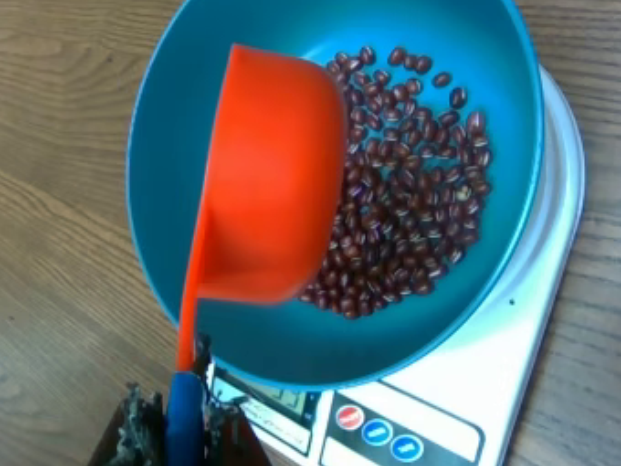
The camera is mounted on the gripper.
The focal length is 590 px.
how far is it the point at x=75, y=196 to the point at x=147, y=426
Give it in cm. roughly 39.4 cm
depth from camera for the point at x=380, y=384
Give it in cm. roughly 27.6 cm
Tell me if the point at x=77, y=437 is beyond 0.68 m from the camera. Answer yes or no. no
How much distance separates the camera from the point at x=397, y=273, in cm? roughly 24.8 cm
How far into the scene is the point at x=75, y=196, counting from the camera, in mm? roughly 433 mm
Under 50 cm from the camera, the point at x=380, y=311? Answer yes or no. yes
